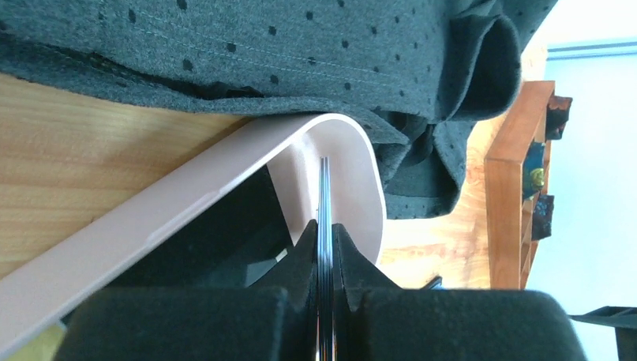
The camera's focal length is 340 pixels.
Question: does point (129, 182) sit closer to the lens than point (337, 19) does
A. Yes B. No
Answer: A

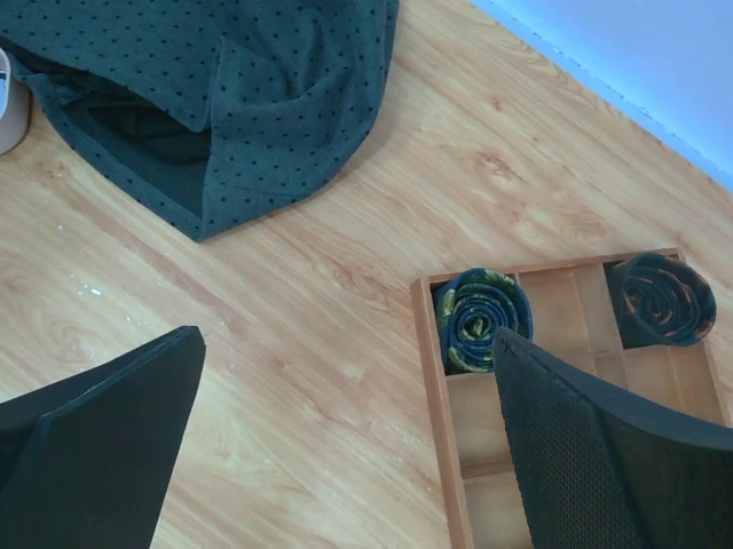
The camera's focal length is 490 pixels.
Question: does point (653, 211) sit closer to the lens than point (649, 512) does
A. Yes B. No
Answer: B

